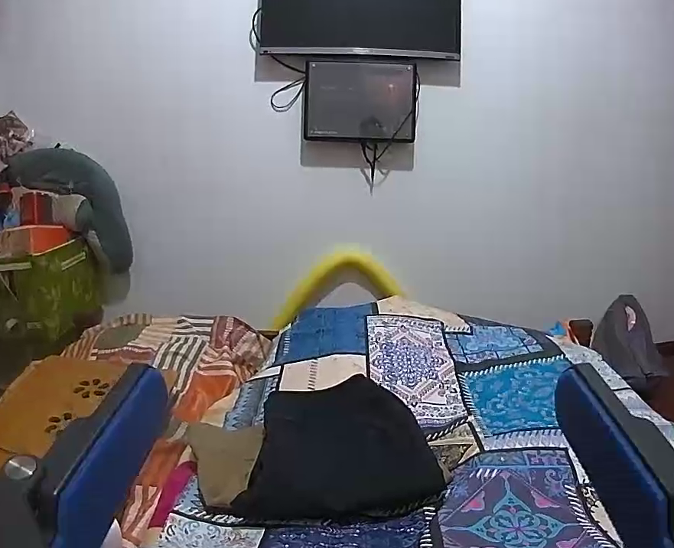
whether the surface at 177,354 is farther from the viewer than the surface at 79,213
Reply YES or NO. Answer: NO
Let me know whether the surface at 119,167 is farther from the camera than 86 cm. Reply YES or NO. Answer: YES
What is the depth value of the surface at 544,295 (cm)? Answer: 185
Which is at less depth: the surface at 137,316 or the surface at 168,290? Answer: surface at 137,316
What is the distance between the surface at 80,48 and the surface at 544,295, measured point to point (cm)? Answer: 218
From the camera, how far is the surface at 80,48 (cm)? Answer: 154
